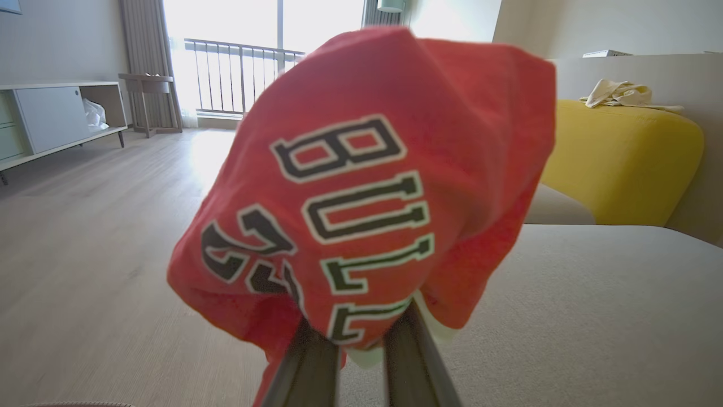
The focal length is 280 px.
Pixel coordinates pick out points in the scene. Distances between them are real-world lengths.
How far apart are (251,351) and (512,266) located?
62.0 centimetres

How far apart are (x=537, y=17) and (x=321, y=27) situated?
2414 millimetres

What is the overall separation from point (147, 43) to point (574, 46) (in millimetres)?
3578

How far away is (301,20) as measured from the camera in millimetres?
3272

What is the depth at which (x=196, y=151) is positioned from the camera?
2294 millimetres

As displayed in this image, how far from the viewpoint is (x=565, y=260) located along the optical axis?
1.595ft

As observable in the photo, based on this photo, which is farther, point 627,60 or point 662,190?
point 627,60

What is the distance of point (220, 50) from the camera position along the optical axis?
3.160 metres

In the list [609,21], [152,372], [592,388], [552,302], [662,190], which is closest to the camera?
[592,388]

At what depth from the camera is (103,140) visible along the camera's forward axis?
7.706 ft

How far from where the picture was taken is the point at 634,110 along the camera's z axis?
834mm

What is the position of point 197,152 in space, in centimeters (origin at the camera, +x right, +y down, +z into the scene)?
(-132.9, -41.2, 226.5)

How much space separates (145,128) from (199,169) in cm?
122.2

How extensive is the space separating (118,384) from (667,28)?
2269 millimetres

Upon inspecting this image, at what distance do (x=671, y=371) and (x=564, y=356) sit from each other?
0.122 metres

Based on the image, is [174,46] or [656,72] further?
[174,46]

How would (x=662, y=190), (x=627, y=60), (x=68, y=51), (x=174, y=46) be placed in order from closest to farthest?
(x=662, y=190) → (x=627, y=60) → (x=68, y=51) → (x=174, y=46)

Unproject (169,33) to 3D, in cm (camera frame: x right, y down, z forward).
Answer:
(-189.4, -168.0, 270.7)

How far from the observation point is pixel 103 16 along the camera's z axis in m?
2.311

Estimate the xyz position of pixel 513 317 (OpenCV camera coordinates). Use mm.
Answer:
(190, 143, 348)

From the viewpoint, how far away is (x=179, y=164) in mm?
1947

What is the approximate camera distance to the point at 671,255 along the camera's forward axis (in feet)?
1.785

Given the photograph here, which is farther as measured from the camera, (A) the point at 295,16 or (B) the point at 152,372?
(A) the point at 295,16
